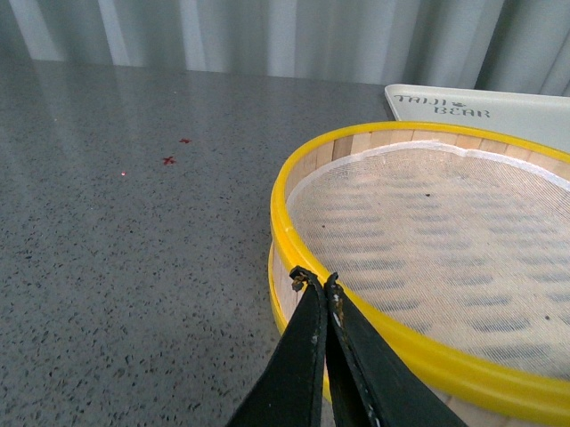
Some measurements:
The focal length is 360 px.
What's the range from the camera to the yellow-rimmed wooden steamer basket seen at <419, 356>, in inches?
It's roughly 4.4 in from the lens.

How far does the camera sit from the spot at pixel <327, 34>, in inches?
Maybe 23.2 in.

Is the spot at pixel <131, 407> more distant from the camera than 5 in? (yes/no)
yes

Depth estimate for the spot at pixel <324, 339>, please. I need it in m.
The spot at pixel <324, 339> sits about 0.077 m away.

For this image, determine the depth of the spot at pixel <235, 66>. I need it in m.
It's roughly 0.631 m from the lens.

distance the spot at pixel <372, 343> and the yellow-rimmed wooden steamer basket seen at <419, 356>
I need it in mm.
Close to 49 mm.

